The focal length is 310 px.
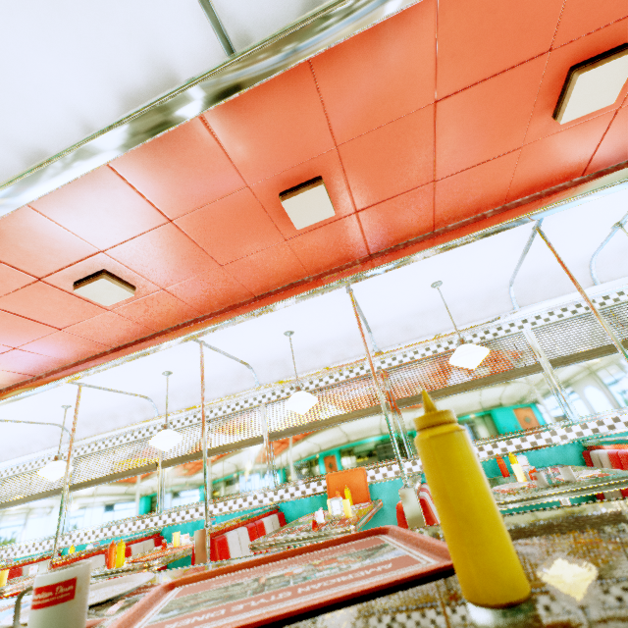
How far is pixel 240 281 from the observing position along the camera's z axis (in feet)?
10.6

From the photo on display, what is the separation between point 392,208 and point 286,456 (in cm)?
379

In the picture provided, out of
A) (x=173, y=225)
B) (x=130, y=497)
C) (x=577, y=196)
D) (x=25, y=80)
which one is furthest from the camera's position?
(x=130, y=497)

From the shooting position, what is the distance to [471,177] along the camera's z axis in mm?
2588

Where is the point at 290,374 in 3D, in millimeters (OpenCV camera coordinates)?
(-370, 968, 5035)

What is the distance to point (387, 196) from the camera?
2613mm

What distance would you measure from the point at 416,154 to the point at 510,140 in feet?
2.39

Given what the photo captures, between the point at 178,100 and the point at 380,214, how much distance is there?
1770 millimetres

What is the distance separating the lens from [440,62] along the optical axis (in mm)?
1781

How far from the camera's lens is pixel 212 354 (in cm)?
445

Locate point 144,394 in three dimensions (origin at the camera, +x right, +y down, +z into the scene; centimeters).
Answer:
(-290, 139, 538)

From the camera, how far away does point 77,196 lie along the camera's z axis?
2.07 m

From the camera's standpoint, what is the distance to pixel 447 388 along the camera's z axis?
428 centimetres

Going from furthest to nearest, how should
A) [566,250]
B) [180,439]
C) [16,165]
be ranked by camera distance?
1. [180,439]
2. [566,250]
3. [16,165]

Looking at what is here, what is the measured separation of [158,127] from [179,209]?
76 centimetres

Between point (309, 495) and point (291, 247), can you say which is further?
point (309, 495)

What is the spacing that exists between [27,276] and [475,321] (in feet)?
16.4

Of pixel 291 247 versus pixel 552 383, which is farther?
pixel 552 383

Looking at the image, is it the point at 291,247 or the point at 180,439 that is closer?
the point at 291,247

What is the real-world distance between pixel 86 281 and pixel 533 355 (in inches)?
202

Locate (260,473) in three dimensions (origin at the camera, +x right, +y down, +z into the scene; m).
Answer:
(-0.80, 2.40, 4.72)

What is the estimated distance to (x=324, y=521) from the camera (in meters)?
3.14

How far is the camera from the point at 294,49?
1423 millimetres
